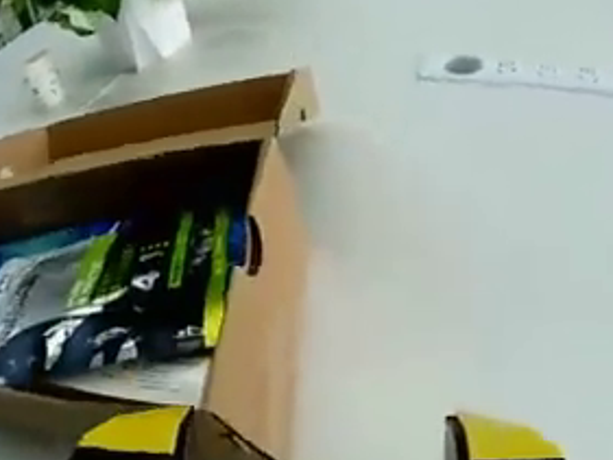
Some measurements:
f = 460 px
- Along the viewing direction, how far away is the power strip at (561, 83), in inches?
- around 14.5 inches
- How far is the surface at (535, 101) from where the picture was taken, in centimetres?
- around 35.9 centimetres
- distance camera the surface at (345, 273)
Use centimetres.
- around 28.1 centimetres
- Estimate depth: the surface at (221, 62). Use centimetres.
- around 57.4 centimetres
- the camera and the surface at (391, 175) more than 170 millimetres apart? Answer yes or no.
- yes
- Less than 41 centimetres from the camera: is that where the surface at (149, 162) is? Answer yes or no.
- yes
